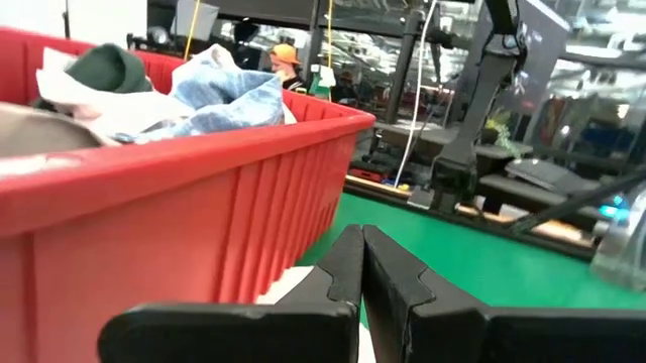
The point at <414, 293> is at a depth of 6 centimetres.
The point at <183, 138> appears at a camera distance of 16 centimetres.
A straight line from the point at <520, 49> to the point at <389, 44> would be 286 centimetres long.
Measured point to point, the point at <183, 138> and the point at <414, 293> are 14 centimetres apart.
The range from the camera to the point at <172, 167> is 14 centimetres.
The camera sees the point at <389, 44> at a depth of 330 centimetres.
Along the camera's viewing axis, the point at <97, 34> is 371 centimetres out.
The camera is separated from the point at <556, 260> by 64 centimetres.
